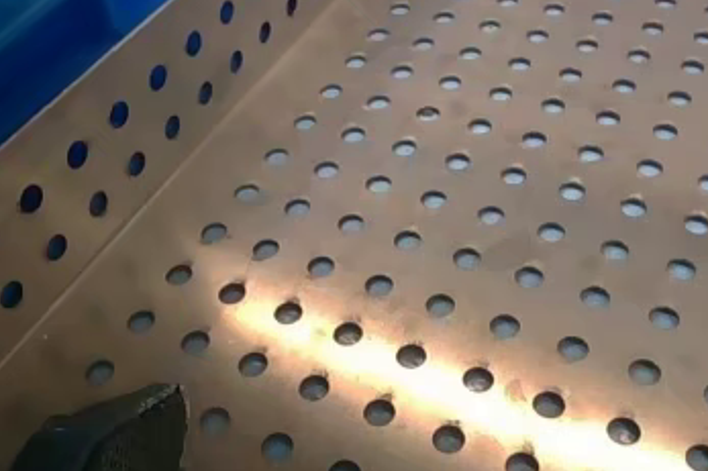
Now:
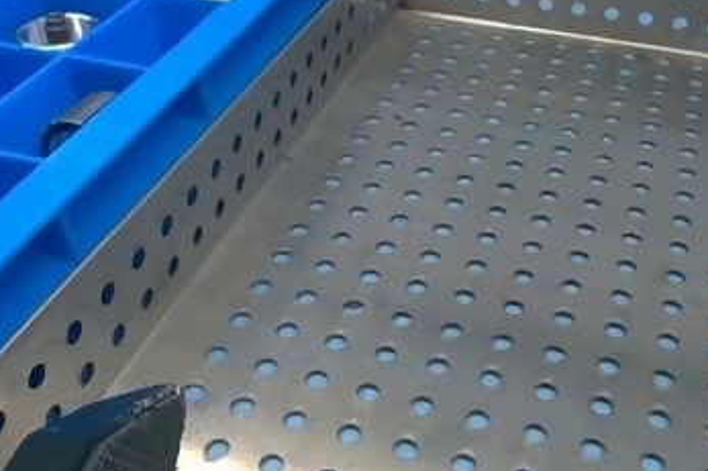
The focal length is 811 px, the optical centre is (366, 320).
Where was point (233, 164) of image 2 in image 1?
out of view
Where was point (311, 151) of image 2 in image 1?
out of view
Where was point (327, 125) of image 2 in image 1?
out of view
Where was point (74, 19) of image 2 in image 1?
out of view
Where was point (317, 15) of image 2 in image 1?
out of view
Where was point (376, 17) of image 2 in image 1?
out of view
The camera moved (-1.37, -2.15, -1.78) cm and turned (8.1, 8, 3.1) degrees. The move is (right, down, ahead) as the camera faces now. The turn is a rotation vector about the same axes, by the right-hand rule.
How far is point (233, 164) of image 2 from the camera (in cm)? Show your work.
Match in image 1: out of view, so can't triangulate
Depth ≈ 27.4 cm
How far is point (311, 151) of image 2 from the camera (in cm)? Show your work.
Match in image 1: out of view, so can't triangulate
Depth ≈ 31.9 cm
